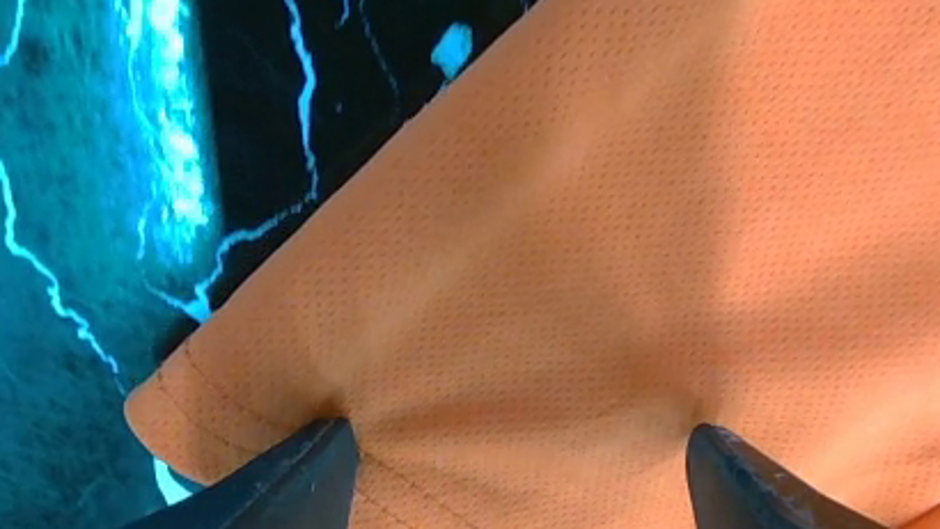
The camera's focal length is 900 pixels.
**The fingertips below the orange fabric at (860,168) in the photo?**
yes

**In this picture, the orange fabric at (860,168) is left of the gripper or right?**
right

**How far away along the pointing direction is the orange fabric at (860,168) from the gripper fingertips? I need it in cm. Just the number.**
2.7

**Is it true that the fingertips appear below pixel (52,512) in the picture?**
no

